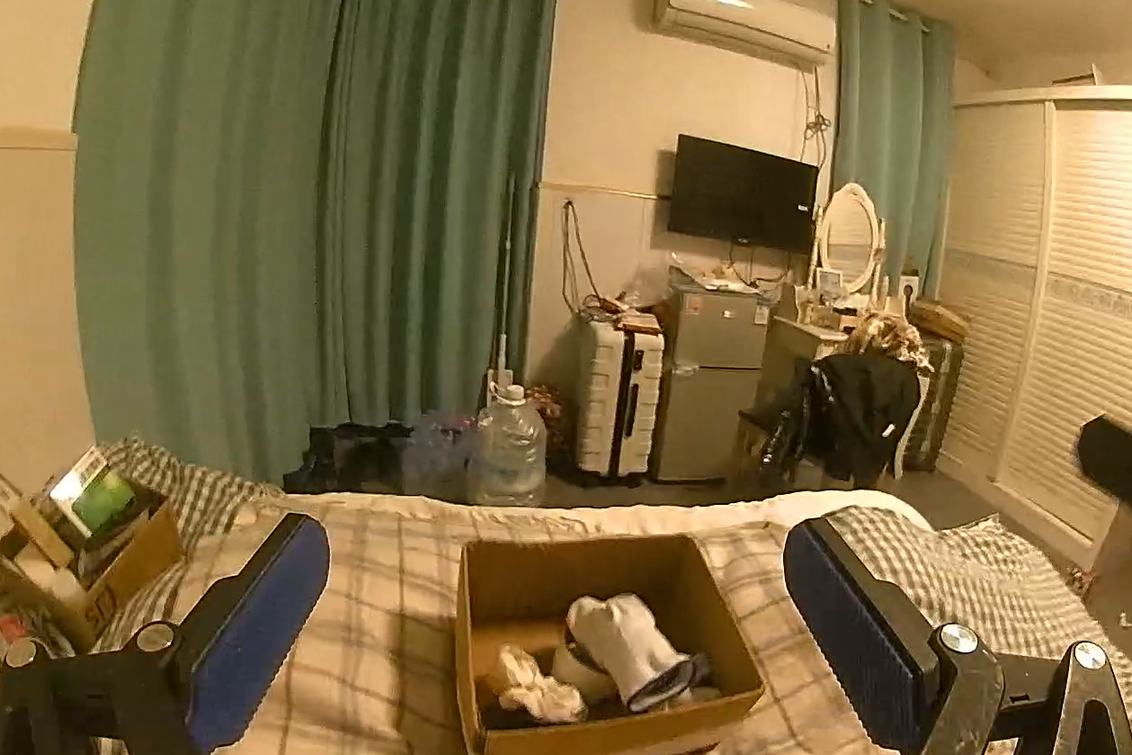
- greater camera distance (the cardboard box at (519, 588), the fridge at (713, 328)): fridge
- the fridge at (713, 328) length (metres): 0.79
